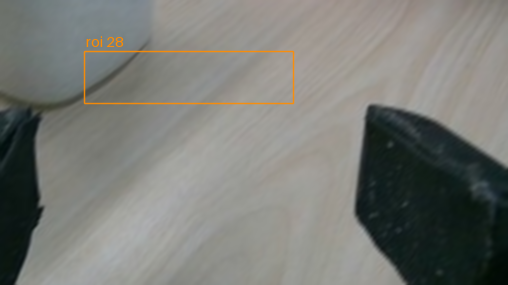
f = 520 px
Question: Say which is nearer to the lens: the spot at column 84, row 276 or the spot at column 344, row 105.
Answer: spot at column 84, row 276

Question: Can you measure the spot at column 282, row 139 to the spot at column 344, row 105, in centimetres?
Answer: 3.4

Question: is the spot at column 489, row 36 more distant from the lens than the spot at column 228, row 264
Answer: Yes

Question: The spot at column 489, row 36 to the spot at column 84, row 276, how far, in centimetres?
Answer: 22.0

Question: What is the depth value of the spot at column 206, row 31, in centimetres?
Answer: 22.8

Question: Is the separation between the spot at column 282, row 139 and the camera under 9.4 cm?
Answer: No

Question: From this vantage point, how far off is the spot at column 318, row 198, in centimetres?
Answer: 18.3

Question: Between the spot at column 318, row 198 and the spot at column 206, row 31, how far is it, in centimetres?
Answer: 9.2

